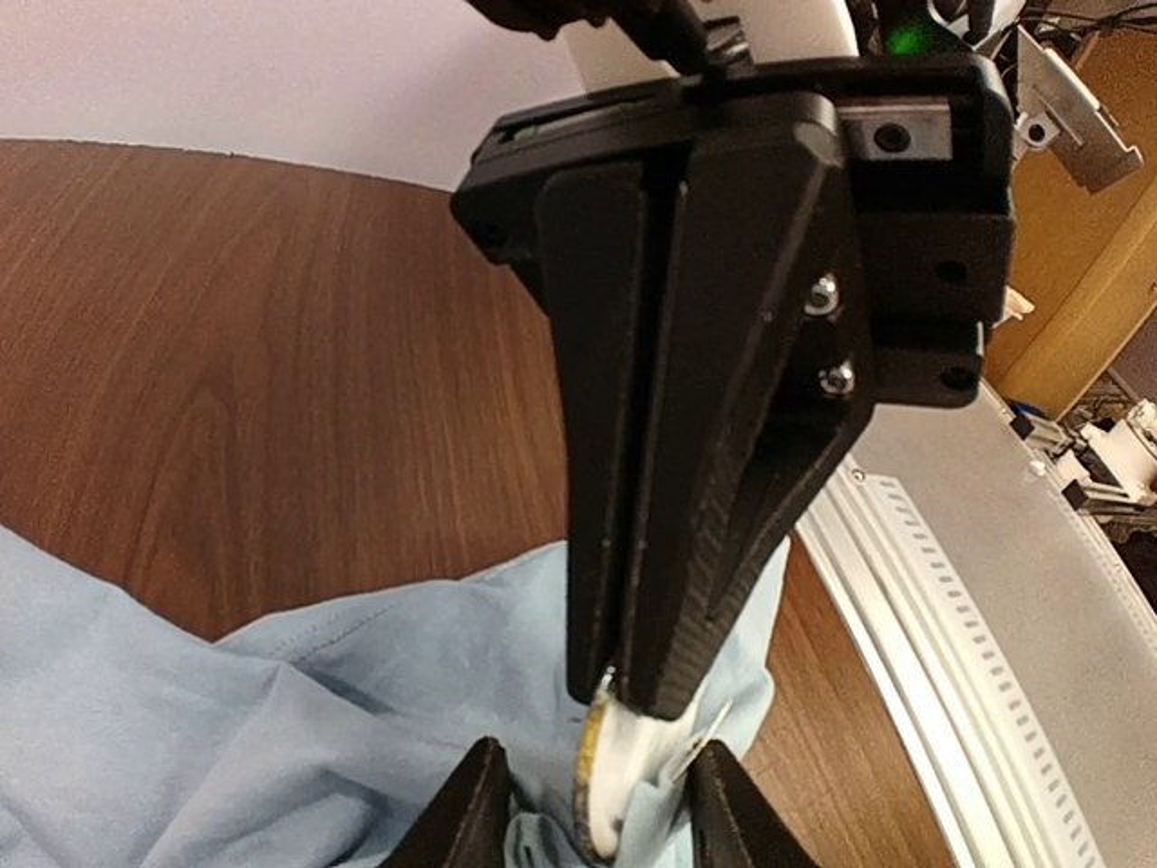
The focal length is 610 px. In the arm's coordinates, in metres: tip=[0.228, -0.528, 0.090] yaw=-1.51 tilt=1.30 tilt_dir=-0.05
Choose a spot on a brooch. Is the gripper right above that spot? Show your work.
Brooch: at (624, 780)
Going straight down, the gripper lands at: (600, 767)
Error right in the picture ≈ -0.001 m
Error up in the picture ≈ -0.007 m
Picture right, in the arm's axes = (cos(yaw), sin(yaw)) = (cos(-1.51), sin(-1.51)) = (0.061, -0.998)
Picture up, in the arm's axes = (-sin(yaw), cos(yaw)) = (0.998, 0.061)
Move = error right · picture right + error up · picture up = -0.001 · (0.061, -0.998) + (-0.007) · (0.998, 0.061) = (-0.007, 0.001) m
New position = tip + move = (0.228, -0.528) + (-0.007, 0.001) = (0.221, -0.527) m
Distance to move = √((-0.007)² + 0.001²) = 0.007 m
Lined up (within 0.02 m)? 0.007 < 0.02, so yes
